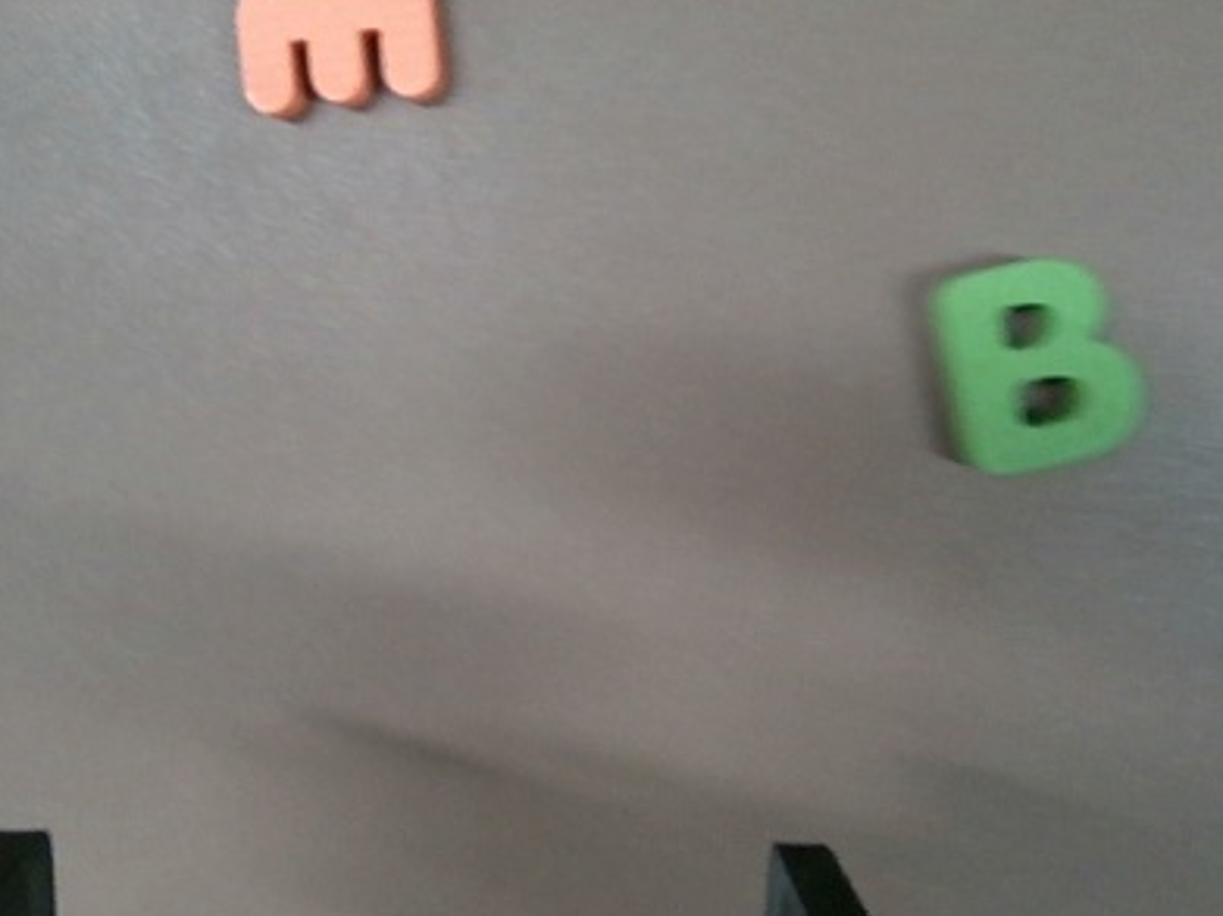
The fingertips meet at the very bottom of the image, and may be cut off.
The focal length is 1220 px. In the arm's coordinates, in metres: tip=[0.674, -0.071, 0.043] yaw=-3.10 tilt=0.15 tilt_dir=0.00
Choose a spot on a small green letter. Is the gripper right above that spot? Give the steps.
Small green letter: at (1036, 395)
Going straight down, the gripper lands at: (468, 776)
Gap right in the image ≈ 0.092 m
Gap up in the image ≈ 0.065 m
Image right, in the arm's axes = (cos(yaw), sin(yaw)) = (cos(-3.10), sin(-3.10)) = (-0.999, -0.042)
Image up, in the arm's axes = (-sin(yaw), cos(yaw)) = (0.042, -0.999)
Move = gap right × image right + gap up × image up = 0.092 × (-0.999, -0.042) + 0.065 × (0.042, -0.999) = (-0.089, -0.069) m
Target = tip + move = (0.674, -0.071) + (-0.089, -0.069) = (0.585, -0.140) m
Distance to move = √((-0.089)² + (-0.069)²) = 0.113 m
Lined up (within 0.02 m)? 0.113 ≥ 0.02, so no
